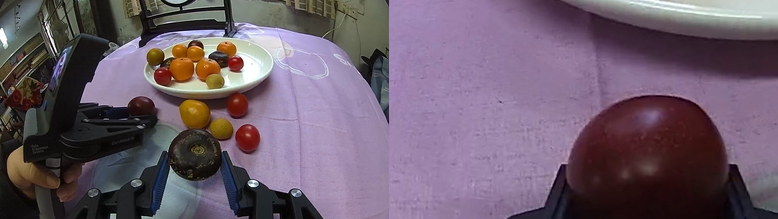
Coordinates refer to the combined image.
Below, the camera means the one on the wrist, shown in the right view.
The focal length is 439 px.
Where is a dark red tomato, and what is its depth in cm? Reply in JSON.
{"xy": [648, 172], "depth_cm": 9.5}
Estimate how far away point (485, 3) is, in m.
0.17
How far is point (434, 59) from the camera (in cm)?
15.7
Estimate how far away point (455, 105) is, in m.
0.15
